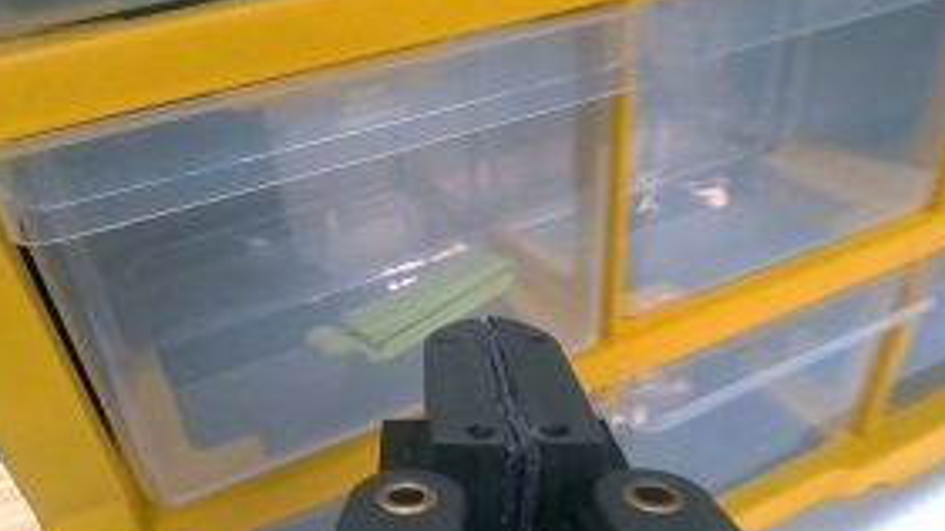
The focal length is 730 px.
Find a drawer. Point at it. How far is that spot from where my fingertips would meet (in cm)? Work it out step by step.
Where the fingertips would meet: pixel (470, 387), depth ~ 11.4 cm
Drawer: pixel (267, 230), depth ~ 13.6 cm
Forward = object depth - fingertip depth = 13.6 - 11.4 = 2.2 cm
Right of the fingertips ~ -3.6 cm
Down from the fingertips ~ -2.8 cm
Total distance = sqrt(forward**2 + right**2 + down**2) = sqrt(2.2**2 + (-3.6)**2 + (-2.8)**2) = 5.1 cm
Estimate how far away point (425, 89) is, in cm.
12.9
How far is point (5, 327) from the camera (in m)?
0.117
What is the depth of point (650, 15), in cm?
14.1
